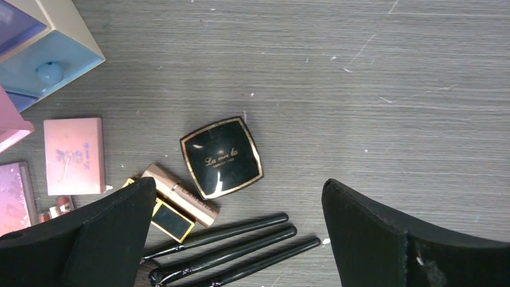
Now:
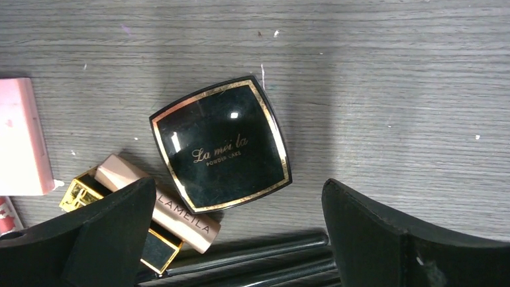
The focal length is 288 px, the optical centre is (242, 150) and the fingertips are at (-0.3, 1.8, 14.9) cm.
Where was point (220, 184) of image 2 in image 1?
[221, 179]
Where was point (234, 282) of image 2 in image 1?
[226, 253]
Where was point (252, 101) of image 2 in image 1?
[240, 130]
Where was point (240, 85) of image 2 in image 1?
[233, 121]
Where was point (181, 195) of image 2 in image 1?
[196, 187]
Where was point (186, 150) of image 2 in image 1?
[201, 158]
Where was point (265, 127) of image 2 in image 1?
[248, 144]
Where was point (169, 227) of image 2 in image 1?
[187, 210]
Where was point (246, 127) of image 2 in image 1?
[237, 144]
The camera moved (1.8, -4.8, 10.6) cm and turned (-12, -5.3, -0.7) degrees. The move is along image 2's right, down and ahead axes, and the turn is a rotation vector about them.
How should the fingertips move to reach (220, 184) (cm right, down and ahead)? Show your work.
In image 1: (221, 179)
Lens distortion: small
Without the rotation = (221, 179) rotated by (12, 5.3, 0.7) degrees = (248, 118)
Disparity in y = 118 - 184 = -66 px
Pixels from centre = 118 - 150 = -32 px
Depth = (focal length * move down - pixels from centre * move ahead) / disparity = (288 * (-4.8) - (-32) * 10.6) / (-66) = (-1382.4 - (-339.2)) / (-66) = -1043.2 / (-66) = 15.8 cm
Right of the camera = (x - centre x) * depth / focal length = (220 - 242) * 15.8 / 288 = -1.2 cm
Down from the camera = (y - centre y) * depth / focal length = (184 - 150) * 15.8 / 288 = 1.9 cm
From the fingertips = (right, down, depth) - fingertips = (-1.2, 1.9, 15.8) - (-0.3, 1.8, 14.9) = (-0.9, 0.1, 0.9) cm
Between the fingers? yes
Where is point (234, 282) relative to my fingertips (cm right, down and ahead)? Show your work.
In image 1: (226, 253)
Lens distortion: small
Without the rotation = (226, 253) rotated by (12, 5.3, 0.7) degrees = (252, 189)
Disparity in y = 189 - 282 = -93 px
Pixels from centre = 189 - 150 = 39 px
Depth = (focal length * move down - pixels from centre * move ahead) / disparity = (288 * (-4.8) - 39 * 10.6) / (-93) = (-1382.4 - 413.4) / (-93) = -1795.8 / (-93) = 19.3 cm
Right of the camera = (x - centre x) * depth / focal length = (234 - 242) * 19.3 / 288 = -0.5 cm
Down from the camera = (y - centre y) * depth / focal length = (282 - 150) * 19.3 / 288 = 8.8 cm
From the fingertips = (right, down, depth) - fingertips = (-0.5, 8.8, 19.3) - (-0.3, 1.8, 14.9) = (-0.2, 7.0, 4.4) cm
Between the fingers? no
